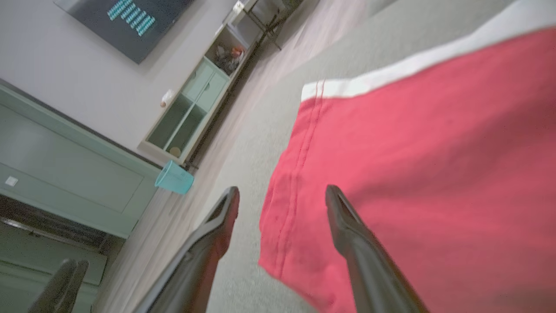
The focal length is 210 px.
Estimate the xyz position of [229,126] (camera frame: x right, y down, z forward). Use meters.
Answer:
(-0.463, -0.443, 2.013)

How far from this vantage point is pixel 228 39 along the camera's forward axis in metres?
2.428

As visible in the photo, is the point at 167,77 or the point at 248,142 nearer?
the point at 248,142

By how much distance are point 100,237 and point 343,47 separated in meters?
3.716

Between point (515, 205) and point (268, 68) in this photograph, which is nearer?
point (515, 205)

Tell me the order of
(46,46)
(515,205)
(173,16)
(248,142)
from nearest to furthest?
(515,205), (248,142), (46,46), (173,16)

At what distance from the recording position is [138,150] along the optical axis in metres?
2.063

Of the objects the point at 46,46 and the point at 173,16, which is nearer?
the point at 46,46

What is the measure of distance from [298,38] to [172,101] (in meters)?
1.279

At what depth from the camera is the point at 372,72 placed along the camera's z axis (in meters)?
0.209

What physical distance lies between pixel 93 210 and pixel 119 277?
87.8 cm

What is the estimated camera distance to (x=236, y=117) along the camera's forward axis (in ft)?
6.448

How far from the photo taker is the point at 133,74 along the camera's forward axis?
2021mm

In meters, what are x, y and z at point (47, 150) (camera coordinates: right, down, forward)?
(-2.424, -0.250, 2.144)

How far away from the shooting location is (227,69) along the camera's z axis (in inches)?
94.04

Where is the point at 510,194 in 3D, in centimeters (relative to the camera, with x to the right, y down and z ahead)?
(10.8, 1.0, 9.5)

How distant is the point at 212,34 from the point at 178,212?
2.100 m

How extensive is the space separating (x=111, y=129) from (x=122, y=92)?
0.364 m

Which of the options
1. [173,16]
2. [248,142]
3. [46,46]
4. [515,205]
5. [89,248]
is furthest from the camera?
[89,248]

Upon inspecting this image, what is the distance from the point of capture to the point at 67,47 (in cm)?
170.8

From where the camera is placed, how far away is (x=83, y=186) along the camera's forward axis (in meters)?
2.358

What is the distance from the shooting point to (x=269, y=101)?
1.395ft

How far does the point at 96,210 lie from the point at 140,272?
1.249m
